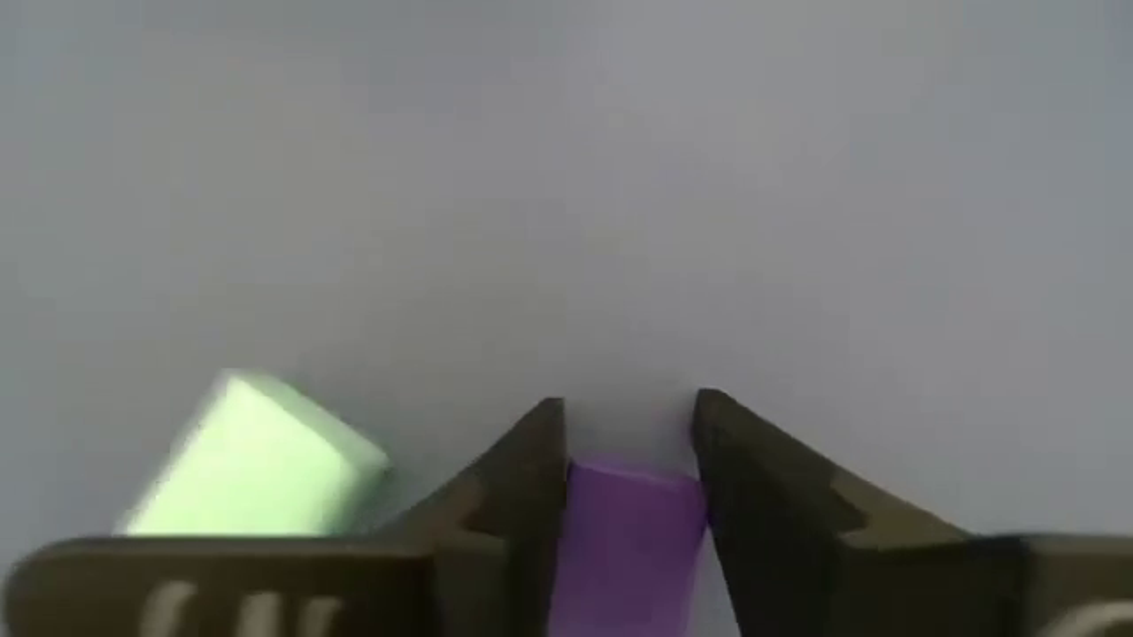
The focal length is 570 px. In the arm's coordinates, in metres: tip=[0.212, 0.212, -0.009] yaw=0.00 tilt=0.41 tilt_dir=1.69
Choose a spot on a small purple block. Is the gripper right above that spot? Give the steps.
Small purple block: at (624, 529)
Where the gripper would land: (622, 417)
Error right in the picture ≈ 0.000 m
Error up in the picture ≈ -0.019 m
Picture right, in the arm's axes = (cos(yaw), sin(yaw)) = (cos(0.00), sin(0.00)) = (1.000, 0.000)
Picture up, in the arm's axes = (-sin(yaw), cos(yaw)) = (0.000, 1.000)
Move = error right × picture right + error up × picture up = 0.000 × (1.000, 0.000) + (-0.019) × (0.000, 1.000) = (0.000, -0.019) m
Target = tip + move = (0.212, 0.212) + (0.000, -0.019) = (0.212, 0.193) m
Length of the move = √(0.000² + (-0.019)²) = 0.019 m
Lined up (within 0.02 m)? 0.019 < 0.02, so yes
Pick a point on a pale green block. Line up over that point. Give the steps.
Pale green block: at (257, 476)
Where the gripper would land: (622, 417)
Error right in the picture ≈ -0.063 m
Error up in the picture ≈ -0.009 m
Picture right, in the arm's axes = (cos(yaw), sin(yaw)) = (cos(0.00), sin(0.00)) = (1.000, 0.000)
Picture up, in the arm's axes = (-sin(yaw), cos(yaw)) = (0.000, 1.000)
Move = error right × picture right + error up × picture up = -0.063 × (1.000, 0.000) + (-0.009) × (0.000, 1.000) = (-0.063, -0.009) m
Target = tip + move = (0.212, 0.212) + (-0.063, -0.009) = (0.149, 0.203) m
Length of the move = √((-0.063)² + (-0.009)²) = 0.064 m
Lined up before the move (within 0.02 m)? 0.064 ≥ 0.02, so no
